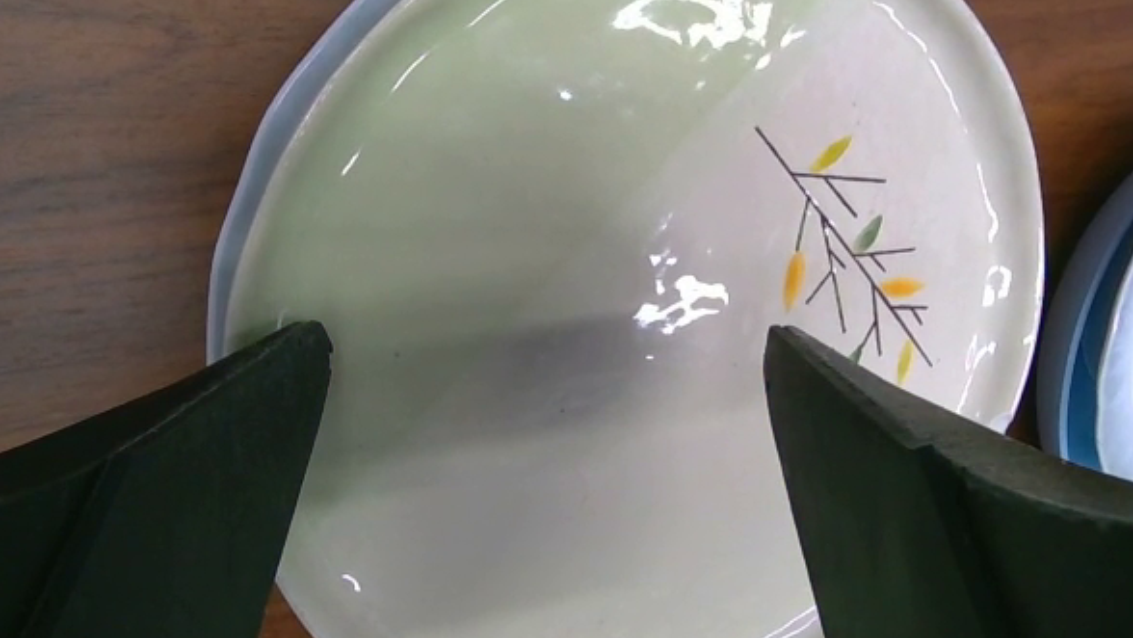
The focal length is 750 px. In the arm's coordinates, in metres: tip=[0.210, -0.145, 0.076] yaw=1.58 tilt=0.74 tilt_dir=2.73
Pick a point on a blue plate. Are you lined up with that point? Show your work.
Blue plate: pixel (1078, 319)
Where the gripper would land if it went straight down: (520, 316)
Gap right in the image ≈ 0.216 m
Gap up in the image ≈ -0.032 m
Image right, in the arm's axes = (cos(yaw), sin(yaw)) = (cos(1.58), sin(1.58)) = (-0.009, 1.000)
Image up, in the arm's axes = (-sin(yaw), cos(yaw)) = (-1.000, -0.009)
Move = gap right · image right + gap up · image up = 0.216 · (-0.009, 1.000) + (-0.032) · (-1.000, -0.009) = (0.030, 0.216) m
Goal = tip + move = (0.210, -0.145) + (0.030, 0.216) = (0.240, 0.071) m
Length of the move = √(0.030² + 0.216²) = 0.218 m
Lined up (within 0.02 m)? 0.218 ≥ 0.02, so no
